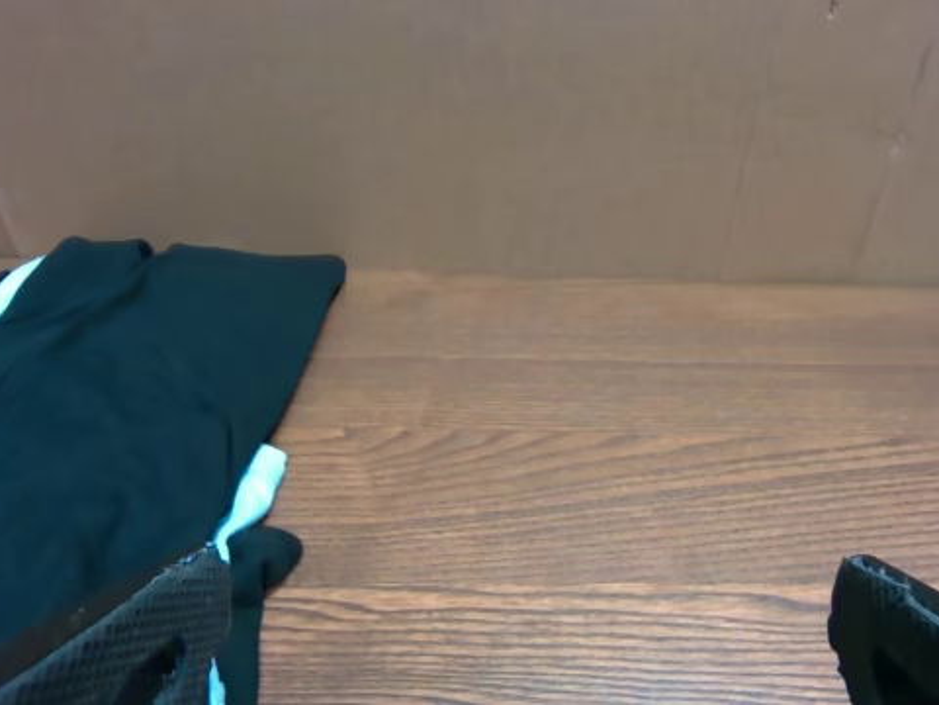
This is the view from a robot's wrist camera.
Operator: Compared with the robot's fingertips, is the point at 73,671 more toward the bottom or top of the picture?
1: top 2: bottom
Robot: 2: bottom
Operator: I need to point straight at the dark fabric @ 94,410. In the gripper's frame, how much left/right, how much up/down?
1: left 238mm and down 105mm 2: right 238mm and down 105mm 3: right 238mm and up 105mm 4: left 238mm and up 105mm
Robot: 1: left 238mm and down 105mm
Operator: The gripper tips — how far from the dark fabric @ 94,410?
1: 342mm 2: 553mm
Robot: 1: 342mm
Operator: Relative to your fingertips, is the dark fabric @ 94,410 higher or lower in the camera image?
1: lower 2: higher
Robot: 2: higher
